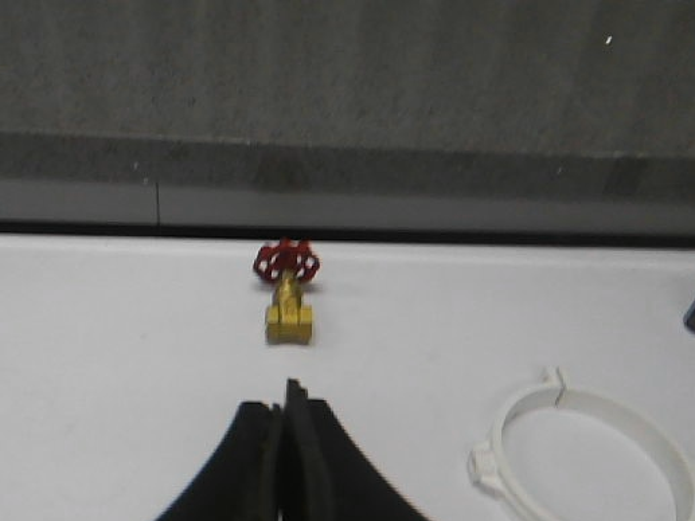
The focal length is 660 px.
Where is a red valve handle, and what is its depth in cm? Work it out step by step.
Position in the image: (284, 255)
Opposite edges: (254, 261), (317, 259)
Apparent span = √((317 − 254)² + (261 − 259)²) = 63 px
Real span ≈ 5.0 cm
Depth = focal length × real span ÷ apparent span = 660 × 5.0 ÷ 63 = 52.4 cm
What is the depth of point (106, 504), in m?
0.381
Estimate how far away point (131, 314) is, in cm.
50.0
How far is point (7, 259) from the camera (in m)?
0.538
